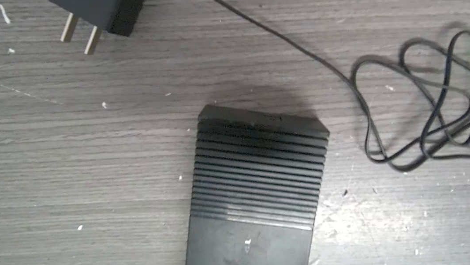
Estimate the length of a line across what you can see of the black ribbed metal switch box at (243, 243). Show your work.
Physical size ≈ 6.4 cm
Opposite edges: (188, 237), (309, 252)
Apparent size = √((309 − 188)² + (252 − 237)²) = 122 px
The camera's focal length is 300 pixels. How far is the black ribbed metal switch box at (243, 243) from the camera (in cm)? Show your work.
Depth = focal length × physical size ÷ apparent size = 300 × 6.4 ÷ 122 = 15.7 cm
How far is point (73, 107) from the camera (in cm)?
16.8
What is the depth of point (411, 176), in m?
0.18
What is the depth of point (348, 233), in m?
0.18
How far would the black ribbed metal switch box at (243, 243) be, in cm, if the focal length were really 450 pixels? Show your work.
Depth = focal length × physical size ÷ apparent size = 450 × 6.4 ÷ 122 = 23.6 cm
